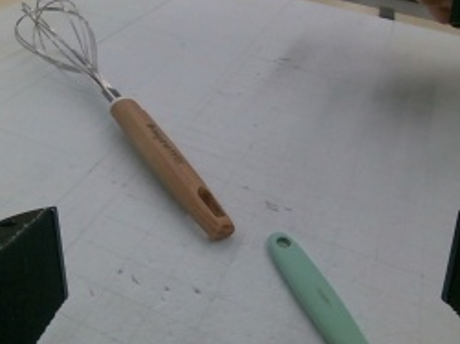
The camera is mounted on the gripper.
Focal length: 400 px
Would you mind estimating how wide the wooden handle at pixel column 162, row 154 is, in cm? 1.8 centimeters.
